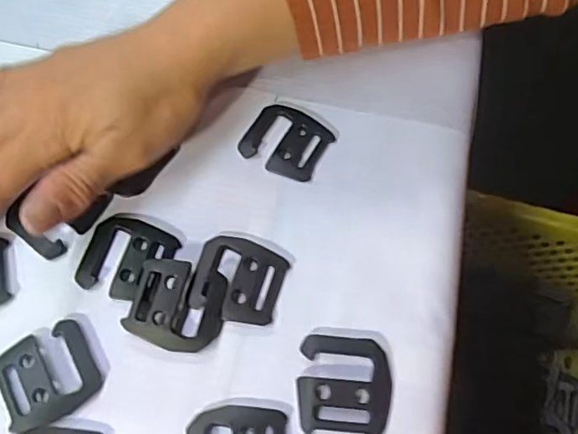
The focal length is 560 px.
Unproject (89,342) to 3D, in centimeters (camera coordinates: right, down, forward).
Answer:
(-8.4, 5.3, 23.3)

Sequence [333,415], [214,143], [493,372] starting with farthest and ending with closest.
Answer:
1. [493,372]
2. [214,143]
3. [333,415]

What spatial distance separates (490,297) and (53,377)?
327 mm

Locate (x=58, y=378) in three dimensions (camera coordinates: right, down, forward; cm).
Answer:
(-9.4, 6.6, 22.5)

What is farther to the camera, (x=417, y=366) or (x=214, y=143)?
(x=214, y=143)

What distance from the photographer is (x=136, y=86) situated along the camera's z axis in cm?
23.6

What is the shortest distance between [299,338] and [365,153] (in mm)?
97

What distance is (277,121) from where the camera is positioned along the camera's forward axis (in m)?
0.280

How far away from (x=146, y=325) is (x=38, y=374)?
4.7 centimetres

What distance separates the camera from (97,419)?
220 millimetres

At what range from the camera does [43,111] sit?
0.236 metres

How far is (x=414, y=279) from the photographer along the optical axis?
25.0 centimetres

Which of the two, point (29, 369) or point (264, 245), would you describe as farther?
point (264, 245)

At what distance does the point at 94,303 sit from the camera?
24.0 centimetres

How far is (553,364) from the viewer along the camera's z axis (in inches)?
16.34

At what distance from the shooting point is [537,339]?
41.7cm

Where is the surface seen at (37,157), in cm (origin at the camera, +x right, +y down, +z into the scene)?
(-10.9, -2.6, 23.7)

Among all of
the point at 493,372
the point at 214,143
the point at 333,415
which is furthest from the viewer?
the point at 493,372

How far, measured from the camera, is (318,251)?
0.254 m

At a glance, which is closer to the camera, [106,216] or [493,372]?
[106,216]

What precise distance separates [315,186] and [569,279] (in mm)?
246

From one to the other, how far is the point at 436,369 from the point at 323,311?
0.169ft

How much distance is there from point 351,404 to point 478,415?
0.214 m
